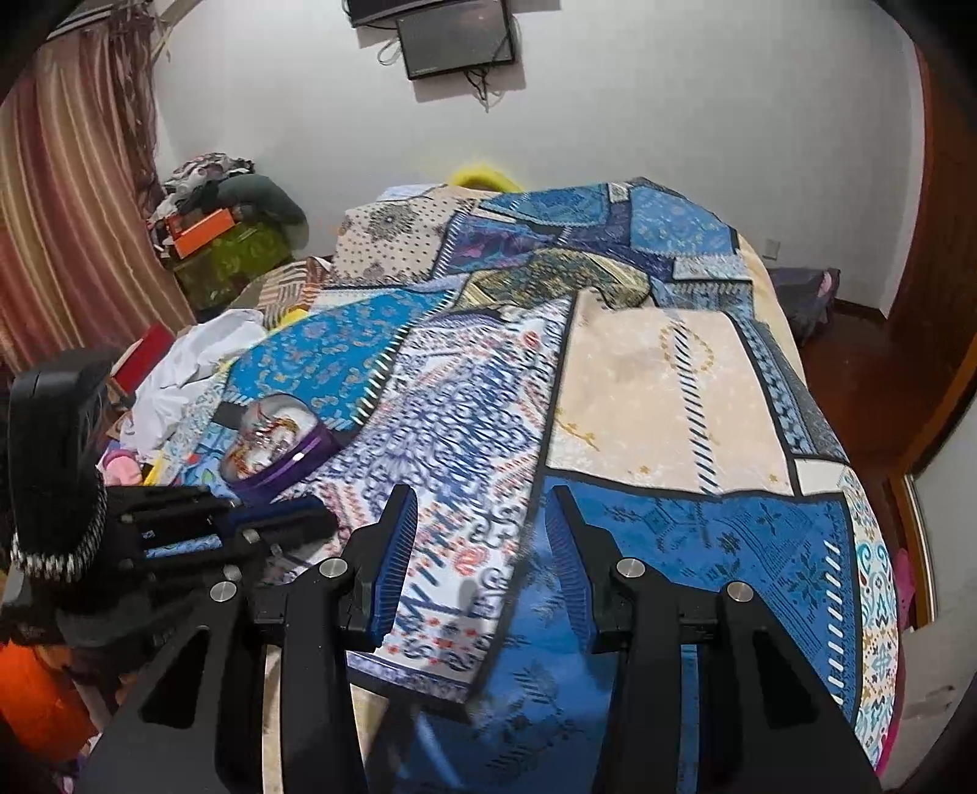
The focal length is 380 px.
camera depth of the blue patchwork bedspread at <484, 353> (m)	0.272
